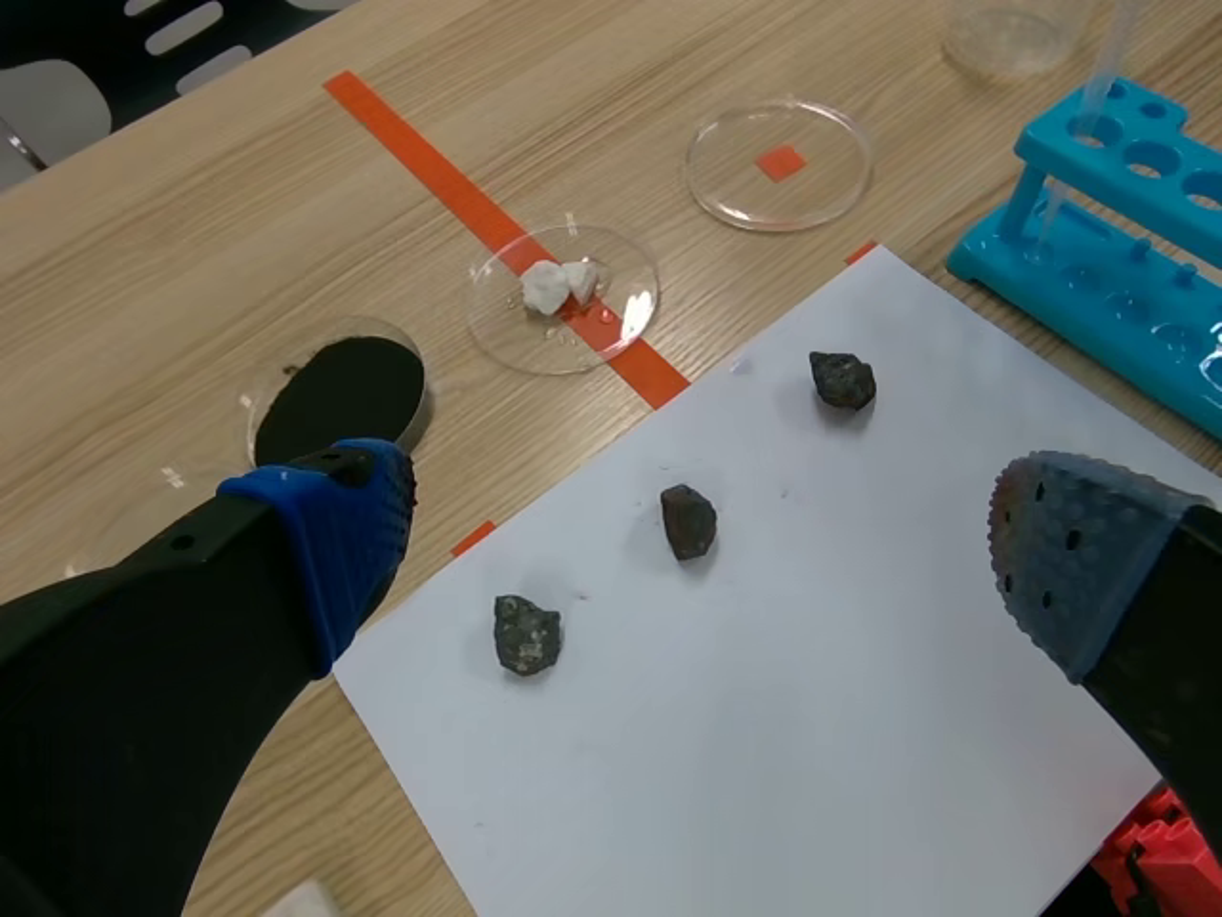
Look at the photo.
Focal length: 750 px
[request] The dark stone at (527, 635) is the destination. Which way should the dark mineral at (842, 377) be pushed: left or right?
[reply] left
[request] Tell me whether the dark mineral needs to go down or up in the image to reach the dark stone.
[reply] down
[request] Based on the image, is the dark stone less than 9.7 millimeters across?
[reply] no
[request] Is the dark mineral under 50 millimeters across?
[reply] yes
